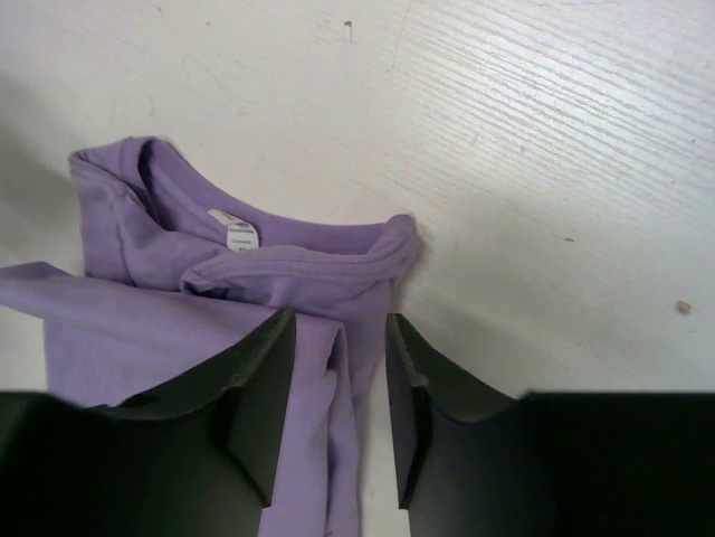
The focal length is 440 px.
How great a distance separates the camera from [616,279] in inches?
7.75

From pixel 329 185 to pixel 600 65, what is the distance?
5.41 inches

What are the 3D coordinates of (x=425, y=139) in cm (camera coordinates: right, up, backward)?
(3.3, 6.7, -21.7)

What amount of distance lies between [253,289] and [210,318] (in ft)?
0.08

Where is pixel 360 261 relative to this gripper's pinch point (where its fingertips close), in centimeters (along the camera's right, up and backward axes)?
(0.7, 2.3, -5.2)

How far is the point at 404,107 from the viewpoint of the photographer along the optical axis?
0.714 ft

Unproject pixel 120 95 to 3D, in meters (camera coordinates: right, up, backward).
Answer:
(-0.155, 0.117, -0.282)

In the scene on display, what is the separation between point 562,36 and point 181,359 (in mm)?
236

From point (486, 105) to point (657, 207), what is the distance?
87mm

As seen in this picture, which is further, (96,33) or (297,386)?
(96,33)

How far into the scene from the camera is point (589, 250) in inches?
7.82

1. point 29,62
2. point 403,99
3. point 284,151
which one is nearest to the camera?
point 403,99

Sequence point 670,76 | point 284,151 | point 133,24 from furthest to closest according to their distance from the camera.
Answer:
point 133,24 → point 284,151 → point 670,76

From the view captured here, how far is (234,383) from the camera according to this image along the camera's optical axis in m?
0.09

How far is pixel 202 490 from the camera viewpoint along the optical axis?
0.217 ft

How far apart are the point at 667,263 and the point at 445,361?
0.15 m

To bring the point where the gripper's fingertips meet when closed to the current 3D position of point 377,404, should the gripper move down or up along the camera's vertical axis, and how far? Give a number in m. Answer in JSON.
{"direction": "down", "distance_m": 0.058}

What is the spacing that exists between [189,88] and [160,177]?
58mm

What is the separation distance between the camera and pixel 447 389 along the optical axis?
8.4cm

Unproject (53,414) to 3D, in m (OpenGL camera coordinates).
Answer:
(-0.026, -0.012, -0.037)

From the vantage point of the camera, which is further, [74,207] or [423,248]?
[74,207]

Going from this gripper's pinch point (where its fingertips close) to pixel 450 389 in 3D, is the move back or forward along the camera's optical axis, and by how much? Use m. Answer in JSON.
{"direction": "back", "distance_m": 0.066}

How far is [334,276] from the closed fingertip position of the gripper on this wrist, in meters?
0.05

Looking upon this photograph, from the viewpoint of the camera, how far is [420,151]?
21.9cm

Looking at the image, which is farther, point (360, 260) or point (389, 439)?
point (389, 439)

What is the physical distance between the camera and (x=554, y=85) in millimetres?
192

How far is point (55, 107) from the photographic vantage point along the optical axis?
0.31m
